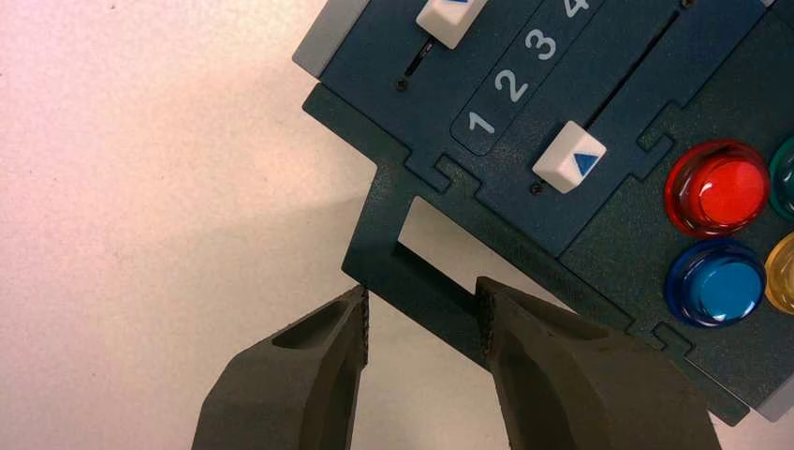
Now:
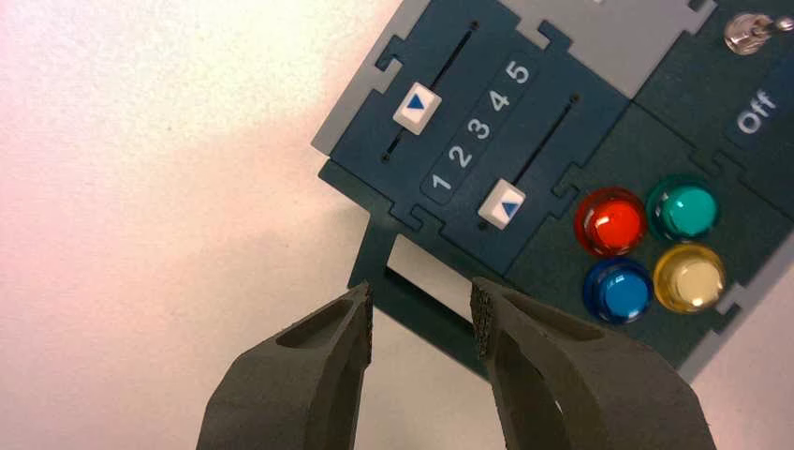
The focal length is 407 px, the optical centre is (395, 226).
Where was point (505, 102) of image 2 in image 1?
[582, 4]
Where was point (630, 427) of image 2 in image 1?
on the gripper
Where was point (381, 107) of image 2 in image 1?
[399, 5]
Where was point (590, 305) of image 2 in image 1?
[673, 300]
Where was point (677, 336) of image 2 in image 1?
[785, 345]
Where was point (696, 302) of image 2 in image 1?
out of view
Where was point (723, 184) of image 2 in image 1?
out of view
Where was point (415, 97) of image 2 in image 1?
out of view
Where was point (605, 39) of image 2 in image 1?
out of view
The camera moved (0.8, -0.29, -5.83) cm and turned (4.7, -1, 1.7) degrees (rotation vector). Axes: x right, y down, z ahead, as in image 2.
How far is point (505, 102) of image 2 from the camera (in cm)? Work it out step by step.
In image 1: (582, 4)
Lens distortion: small
With the camera's turn undone = (582, 4) rotated by (-4.7, 1, -1.7) degrees = (577, 39)
Disparity in x = 577 − 505 = 72 px
Pixels from centre = 577 − 395 = 182 px
Depth = (focal length × move right − pixels from centre × move ahead) ÷ disparity = (407 × 0.8 − 182 × (-5.83)) ÷ 72 = (325.6 − (-1061.06)) ÷ 72 = 1386.66 ÷ 72 = 19.3 cm
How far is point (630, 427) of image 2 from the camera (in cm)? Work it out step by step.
In image 1: it moves with the camera, so can't triangulate
Estimated depth ≈ 6.9 cm
